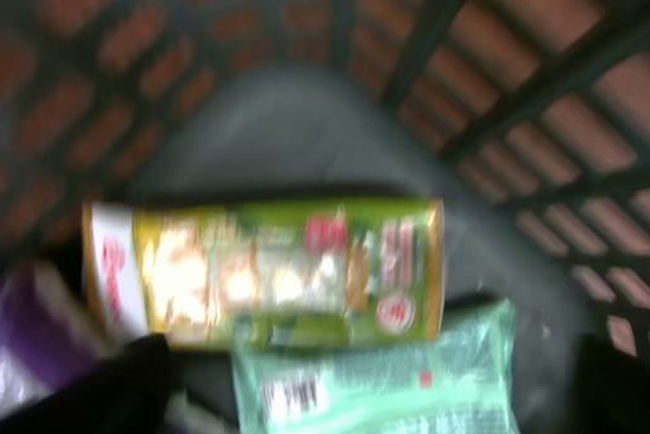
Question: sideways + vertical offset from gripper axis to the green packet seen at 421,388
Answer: right by 0.026m / down by 0.083m

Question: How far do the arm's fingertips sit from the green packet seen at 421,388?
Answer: 0.106m

